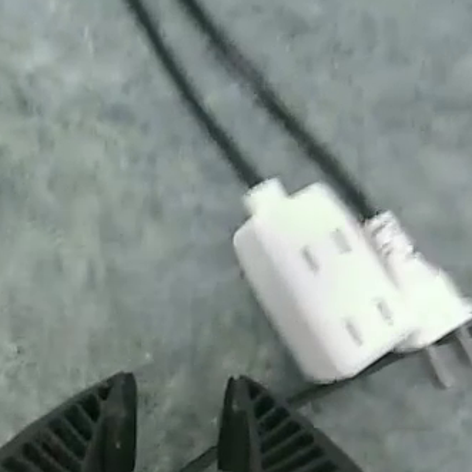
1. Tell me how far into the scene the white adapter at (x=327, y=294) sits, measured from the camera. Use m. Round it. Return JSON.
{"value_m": 0.18}
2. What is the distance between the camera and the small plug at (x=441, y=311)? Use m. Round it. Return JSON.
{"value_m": 0.19}
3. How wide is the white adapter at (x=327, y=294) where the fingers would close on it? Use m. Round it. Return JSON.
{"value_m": 0.04}
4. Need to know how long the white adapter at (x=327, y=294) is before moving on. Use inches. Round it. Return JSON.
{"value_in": 2}
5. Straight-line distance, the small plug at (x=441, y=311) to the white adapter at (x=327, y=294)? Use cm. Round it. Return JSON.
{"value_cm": 4}
